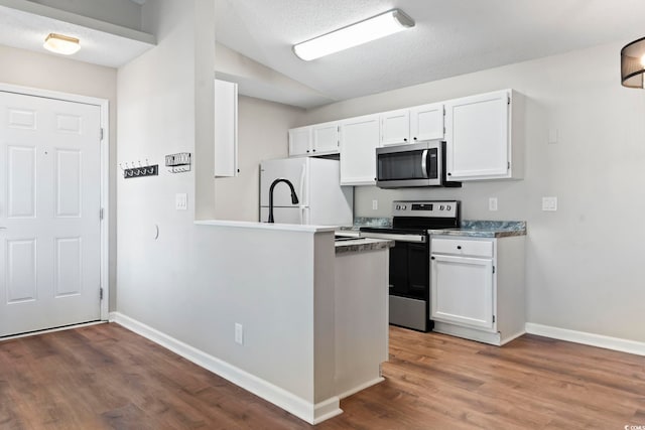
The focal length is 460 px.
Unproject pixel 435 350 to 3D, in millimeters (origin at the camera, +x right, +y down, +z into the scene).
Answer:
(846, 1015, 3400)

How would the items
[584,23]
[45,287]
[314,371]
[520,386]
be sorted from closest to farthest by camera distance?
1. [314,371]
2. [520,386]
3. [584,23]
4. [45,287]

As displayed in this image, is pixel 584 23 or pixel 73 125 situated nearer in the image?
pixel 584 23

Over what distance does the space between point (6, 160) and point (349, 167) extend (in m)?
3.09

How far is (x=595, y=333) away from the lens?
11.6 feet

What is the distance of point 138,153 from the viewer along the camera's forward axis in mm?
3943

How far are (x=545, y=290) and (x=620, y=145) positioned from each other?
4.15ft

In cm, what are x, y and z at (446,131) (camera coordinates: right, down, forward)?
(111, -74, 405)

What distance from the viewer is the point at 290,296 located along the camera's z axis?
95.1 inches

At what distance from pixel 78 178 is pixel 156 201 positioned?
38.7 inches

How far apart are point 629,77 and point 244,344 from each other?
2.45 m

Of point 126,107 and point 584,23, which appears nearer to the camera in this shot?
point 584,23

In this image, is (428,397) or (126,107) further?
(126,107)

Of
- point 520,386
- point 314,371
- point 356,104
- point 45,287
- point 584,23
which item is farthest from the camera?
point 356,104

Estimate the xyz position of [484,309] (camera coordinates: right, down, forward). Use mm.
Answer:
(1264, 740, 3562)

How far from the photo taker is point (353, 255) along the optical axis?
2600mm

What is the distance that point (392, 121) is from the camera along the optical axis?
4.47 metres

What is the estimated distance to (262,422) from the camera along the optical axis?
2250mm

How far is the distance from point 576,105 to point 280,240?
2701 mm

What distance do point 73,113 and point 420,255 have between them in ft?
10.9

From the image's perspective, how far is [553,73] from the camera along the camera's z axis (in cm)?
370

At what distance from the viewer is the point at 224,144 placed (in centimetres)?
362

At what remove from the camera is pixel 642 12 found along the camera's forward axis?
3.05 metres
